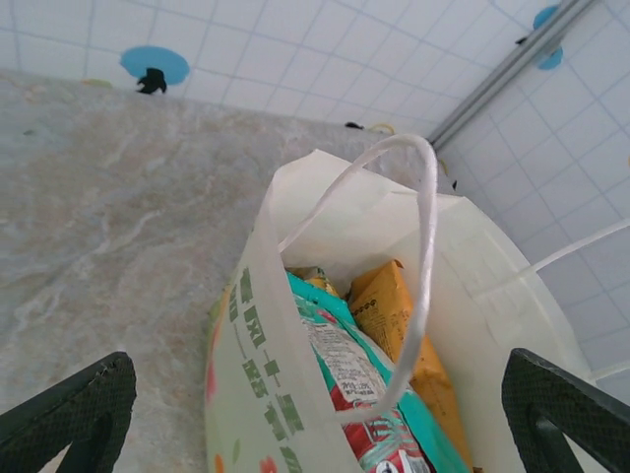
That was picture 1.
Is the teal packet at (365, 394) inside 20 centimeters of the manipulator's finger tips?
yes
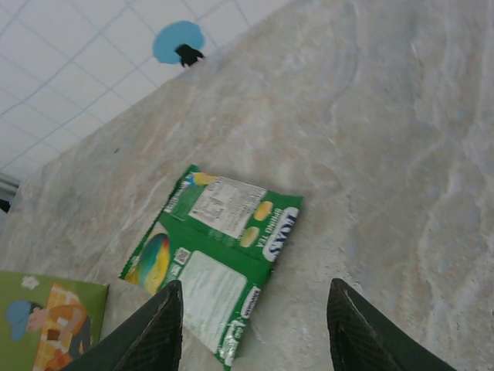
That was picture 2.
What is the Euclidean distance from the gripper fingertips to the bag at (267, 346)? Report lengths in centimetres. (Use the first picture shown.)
9.5
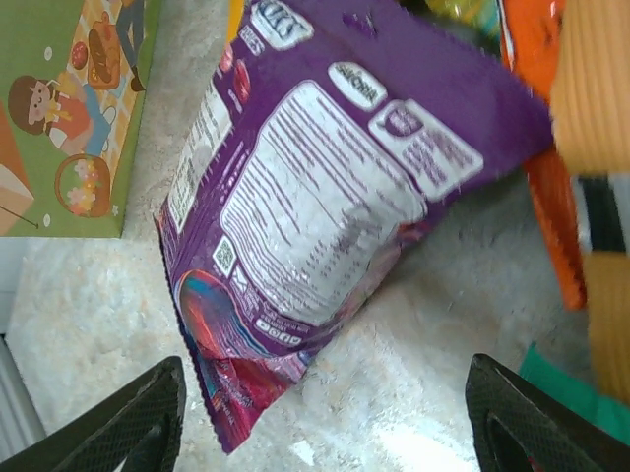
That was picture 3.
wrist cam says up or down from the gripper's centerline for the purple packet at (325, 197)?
up
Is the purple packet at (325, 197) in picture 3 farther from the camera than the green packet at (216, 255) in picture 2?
no
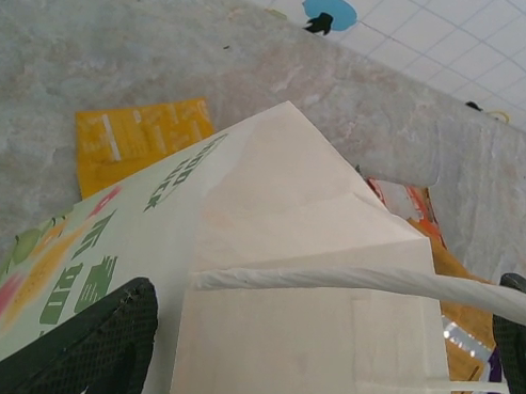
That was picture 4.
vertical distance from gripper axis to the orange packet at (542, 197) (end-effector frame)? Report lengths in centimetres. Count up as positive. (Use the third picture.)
+4.1
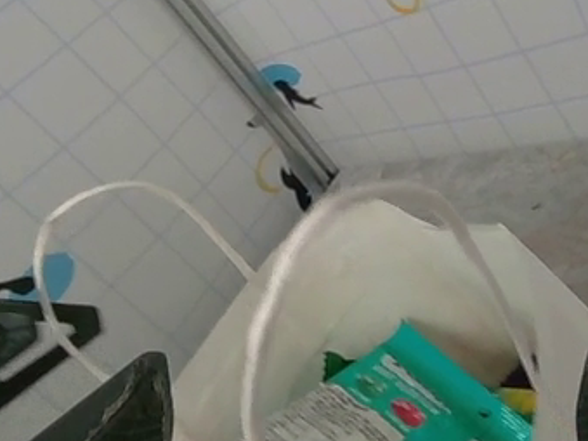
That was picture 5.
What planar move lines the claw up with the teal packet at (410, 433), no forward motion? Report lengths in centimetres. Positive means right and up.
[+1.7, -17.2]
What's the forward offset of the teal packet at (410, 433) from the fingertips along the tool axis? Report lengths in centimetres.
13.9
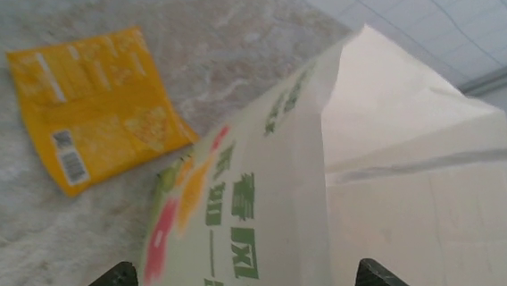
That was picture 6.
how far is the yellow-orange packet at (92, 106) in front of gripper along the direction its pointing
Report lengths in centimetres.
23.2
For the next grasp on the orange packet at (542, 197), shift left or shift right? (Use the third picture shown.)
right
